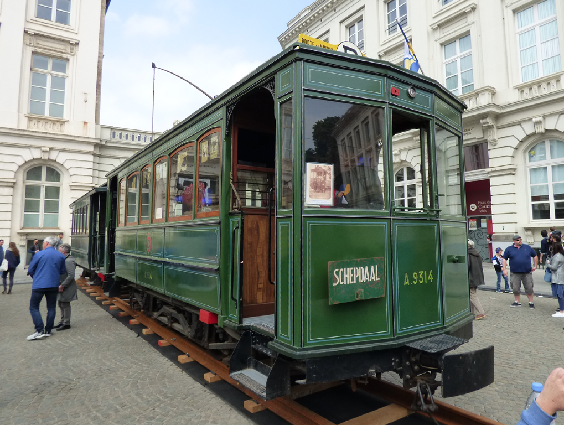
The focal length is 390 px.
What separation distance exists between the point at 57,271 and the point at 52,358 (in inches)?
67.0

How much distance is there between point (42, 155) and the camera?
17.8 m

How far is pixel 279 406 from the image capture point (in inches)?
137

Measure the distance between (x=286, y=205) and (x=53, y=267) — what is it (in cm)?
514

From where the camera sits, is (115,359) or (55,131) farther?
(55,131)

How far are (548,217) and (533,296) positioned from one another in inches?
200

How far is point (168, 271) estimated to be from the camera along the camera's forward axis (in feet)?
17.6

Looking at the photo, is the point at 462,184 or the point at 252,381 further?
the point at 462,184

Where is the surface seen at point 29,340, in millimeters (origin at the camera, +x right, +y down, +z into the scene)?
(-3999, 2022, 6172)

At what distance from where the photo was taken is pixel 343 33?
66.7 feet

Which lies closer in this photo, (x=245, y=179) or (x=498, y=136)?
(x=245, y=179)

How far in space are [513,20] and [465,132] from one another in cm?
414

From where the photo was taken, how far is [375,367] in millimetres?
3051

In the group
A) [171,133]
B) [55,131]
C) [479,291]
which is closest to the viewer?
[171,133]

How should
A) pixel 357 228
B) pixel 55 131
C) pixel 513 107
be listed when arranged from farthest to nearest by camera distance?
pixel 55 131
pixel 513 107
pixel 357 228

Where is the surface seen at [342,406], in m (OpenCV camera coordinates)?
(0.56, 1.80, 3.61)

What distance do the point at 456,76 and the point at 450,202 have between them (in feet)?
46.2

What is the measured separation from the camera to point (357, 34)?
1989cm

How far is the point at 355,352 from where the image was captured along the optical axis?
297cm

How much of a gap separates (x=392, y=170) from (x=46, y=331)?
246 inches

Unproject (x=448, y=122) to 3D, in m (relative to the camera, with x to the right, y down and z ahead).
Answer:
(1.71, -0.93, 4.02)

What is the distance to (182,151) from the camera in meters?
5.18

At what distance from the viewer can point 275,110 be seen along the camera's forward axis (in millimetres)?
3285
